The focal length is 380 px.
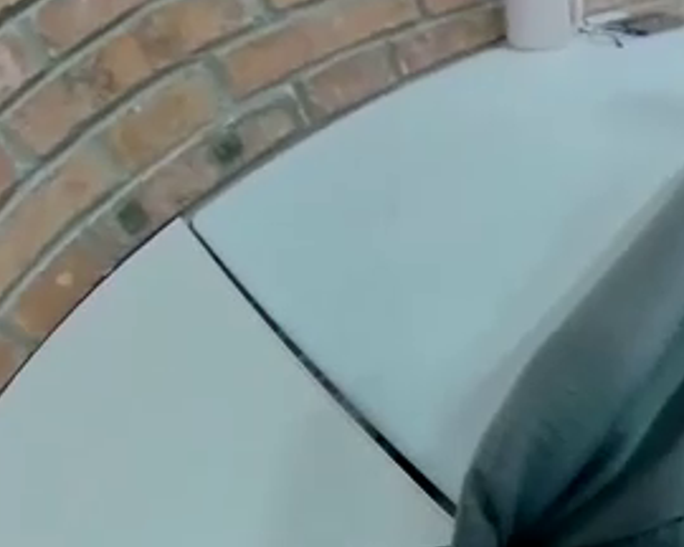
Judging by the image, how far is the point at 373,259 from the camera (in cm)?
23.9

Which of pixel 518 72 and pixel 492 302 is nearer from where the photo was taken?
pixel 492 302

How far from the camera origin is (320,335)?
21.0 centimetres

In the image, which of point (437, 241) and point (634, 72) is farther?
point (634, 72)

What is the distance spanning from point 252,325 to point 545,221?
18.5cm

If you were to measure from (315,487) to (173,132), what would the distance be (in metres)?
0.345

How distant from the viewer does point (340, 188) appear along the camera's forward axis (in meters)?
0.320

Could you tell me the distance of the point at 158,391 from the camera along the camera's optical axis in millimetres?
230

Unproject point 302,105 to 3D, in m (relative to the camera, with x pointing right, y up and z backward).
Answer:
(-0.047, 0.178, -0.420)

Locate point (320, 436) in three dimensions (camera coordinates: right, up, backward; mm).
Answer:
(-12, -69, -159)

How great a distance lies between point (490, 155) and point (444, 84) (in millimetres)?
197

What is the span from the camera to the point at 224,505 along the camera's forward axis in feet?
0.507

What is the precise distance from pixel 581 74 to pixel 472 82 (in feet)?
0.399

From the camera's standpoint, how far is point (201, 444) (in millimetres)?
185

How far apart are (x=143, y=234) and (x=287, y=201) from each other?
0.157 m

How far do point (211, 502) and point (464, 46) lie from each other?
56.1 cm

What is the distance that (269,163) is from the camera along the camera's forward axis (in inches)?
16.43

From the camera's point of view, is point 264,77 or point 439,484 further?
point 264,77

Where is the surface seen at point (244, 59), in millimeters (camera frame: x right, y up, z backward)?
(-100, 204, -374)

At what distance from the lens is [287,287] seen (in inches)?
9.93

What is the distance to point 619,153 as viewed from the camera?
0.235 m

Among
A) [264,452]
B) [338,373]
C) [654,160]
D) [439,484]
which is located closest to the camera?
[439,484]

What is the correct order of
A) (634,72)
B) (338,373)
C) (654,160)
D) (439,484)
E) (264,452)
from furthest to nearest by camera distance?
(634,72)
(654,160)
(338,373)
(264,452)
(439,484)
